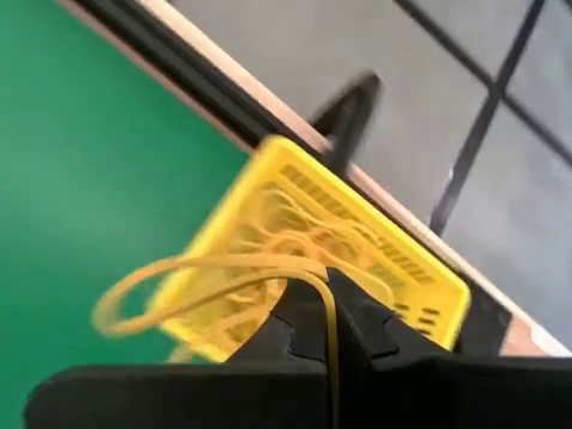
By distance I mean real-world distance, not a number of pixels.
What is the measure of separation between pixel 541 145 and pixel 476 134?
39.4 centimetres

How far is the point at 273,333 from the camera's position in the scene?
68mm

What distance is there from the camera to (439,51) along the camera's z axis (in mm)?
1596

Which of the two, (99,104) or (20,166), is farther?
(99,104)

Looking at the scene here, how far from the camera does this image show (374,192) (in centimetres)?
29.2

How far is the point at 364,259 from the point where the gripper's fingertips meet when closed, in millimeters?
153

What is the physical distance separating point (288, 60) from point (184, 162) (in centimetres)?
116.9

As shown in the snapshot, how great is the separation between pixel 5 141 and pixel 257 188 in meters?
0.142

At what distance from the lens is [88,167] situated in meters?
0.225

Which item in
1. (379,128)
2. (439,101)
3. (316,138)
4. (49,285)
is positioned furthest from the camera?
(439,101)

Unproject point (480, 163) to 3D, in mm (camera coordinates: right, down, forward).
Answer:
(783, -204, 1559)

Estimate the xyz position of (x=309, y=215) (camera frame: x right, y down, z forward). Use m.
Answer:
(0.014, 0.000, 0.243)

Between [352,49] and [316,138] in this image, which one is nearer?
[316,138]

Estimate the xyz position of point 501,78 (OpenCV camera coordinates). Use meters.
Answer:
(0.953, -0.605, 1.713)

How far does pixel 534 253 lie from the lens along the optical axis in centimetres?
157.8

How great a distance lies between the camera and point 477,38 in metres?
1.706

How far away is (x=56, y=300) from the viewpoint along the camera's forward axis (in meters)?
0.205

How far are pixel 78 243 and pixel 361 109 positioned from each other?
19.0 cm

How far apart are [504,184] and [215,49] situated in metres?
1.627

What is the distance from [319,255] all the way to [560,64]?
7.444ft

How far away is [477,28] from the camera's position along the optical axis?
172.1 cm

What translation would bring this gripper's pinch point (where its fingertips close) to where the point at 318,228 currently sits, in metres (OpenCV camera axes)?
(0.011, -0.010, 0.135)

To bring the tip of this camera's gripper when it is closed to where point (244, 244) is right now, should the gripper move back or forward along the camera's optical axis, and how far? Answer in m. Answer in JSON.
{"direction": "forward", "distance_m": 0.127}

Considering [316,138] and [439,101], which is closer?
[316,138]

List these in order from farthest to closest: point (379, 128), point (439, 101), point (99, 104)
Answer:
point (439, 101) > point (379, 128) > point (99, 104)

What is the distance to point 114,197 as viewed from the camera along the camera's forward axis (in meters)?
0.227

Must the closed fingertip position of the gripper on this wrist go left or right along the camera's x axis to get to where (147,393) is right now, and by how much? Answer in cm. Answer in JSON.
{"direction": "left", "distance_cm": 2.2}
